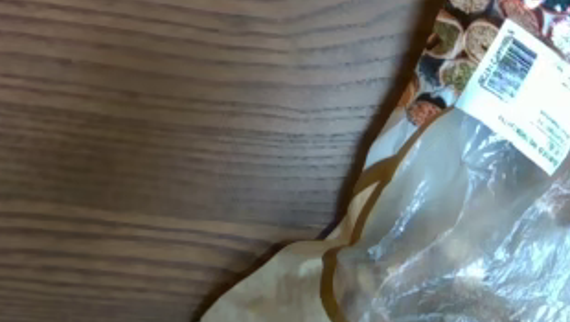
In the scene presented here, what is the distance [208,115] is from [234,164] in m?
0.024

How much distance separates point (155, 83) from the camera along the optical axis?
10.26 inches

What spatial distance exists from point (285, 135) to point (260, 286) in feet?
0.215

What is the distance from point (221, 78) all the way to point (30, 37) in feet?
0.262

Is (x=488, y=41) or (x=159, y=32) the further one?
(x=159, y=32)

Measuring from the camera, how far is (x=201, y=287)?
26.3 centimetres

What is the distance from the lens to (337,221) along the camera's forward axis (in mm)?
262

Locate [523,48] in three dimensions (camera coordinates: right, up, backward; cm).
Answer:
(8.8, 4.2, -21.6)

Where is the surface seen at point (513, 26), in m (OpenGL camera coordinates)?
(0.085, 0.050, -0.217)

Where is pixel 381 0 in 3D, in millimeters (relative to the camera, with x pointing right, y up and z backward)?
(42, 69, -260)

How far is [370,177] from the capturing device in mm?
234

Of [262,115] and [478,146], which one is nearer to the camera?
[478,146]

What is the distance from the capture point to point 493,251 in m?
0.214

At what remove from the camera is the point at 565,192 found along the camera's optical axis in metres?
0.217

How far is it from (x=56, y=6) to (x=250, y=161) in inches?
4.03

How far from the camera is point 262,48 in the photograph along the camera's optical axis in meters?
0.260

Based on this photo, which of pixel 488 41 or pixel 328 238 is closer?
pixel 488 41

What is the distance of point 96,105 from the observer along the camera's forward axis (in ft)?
0.855

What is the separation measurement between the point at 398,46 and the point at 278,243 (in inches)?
3.97

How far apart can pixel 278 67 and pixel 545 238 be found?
13.0cm

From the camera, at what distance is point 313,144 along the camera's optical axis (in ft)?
0.858
